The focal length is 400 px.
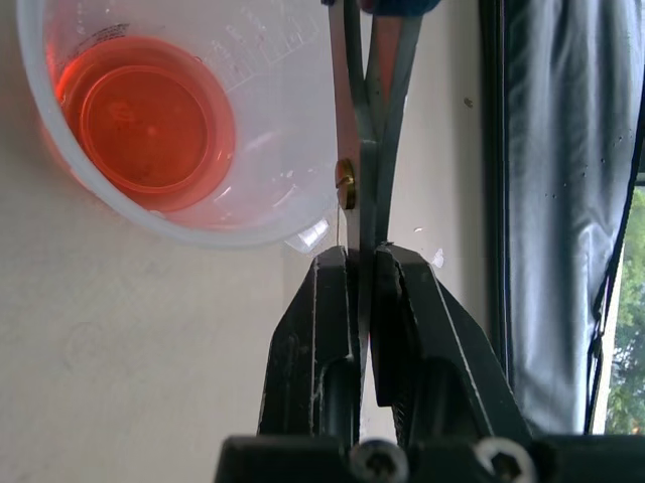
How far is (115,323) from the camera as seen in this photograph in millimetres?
147

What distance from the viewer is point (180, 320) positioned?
161 millimetres

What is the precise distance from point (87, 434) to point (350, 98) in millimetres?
151

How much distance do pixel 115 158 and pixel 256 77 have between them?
6.5cm

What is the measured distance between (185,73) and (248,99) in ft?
0.086

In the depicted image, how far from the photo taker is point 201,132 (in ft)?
0.510

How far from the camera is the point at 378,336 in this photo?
7.7 cm

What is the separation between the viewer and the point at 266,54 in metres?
0.166

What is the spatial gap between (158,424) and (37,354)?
0.054m

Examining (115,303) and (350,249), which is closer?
(350,249)

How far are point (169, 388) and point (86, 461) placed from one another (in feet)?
0.120

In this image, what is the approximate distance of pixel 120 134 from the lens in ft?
0.453

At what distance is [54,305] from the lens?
13.5 centimetres

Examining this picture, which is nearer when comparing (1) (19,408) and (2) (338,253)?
(2) (338,253)

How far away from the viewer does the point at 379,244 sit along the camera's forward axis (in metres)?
0.079

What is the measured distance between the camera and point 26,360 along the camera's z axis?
13.2 cm

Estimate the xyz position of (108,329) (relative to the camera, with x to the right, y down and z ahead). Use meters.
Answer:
(-0.078, 0.033, 0.146)

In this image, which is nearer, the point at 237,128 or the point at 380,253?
the point at 380,253

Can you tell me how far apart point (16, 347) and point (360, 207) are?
12.9cm

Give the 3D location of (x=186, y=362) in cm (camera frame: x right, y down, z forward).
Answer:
(-5.4, 5.1, 16.4)

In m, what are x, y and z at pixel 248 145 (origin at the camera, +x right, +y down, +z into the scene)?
(-0.029, -0.040, 0.166)
